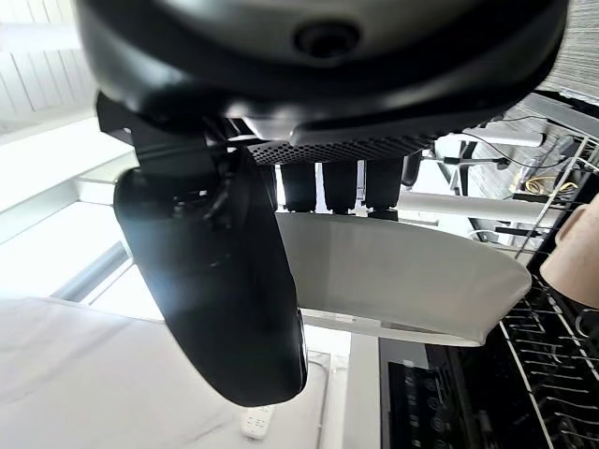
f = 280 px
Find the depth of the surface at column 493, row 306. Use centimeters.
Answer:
I'd estimate 10.8 centimeters.
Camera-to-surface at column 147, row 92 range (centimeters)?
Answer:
Somewhere near 4.7 centimeters.
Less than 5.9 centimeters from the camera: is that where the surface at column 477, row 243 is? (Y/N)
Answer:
N.
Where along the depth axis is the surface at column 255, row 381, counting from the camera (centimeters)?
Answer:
About 8.1 centimeters from the camera.
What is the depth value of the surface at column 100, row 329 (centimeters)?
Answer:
Approximately 104.8 centimeters.
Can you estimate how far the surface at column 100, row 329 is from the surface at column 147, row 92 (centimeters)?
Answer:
~129.0 centimeters
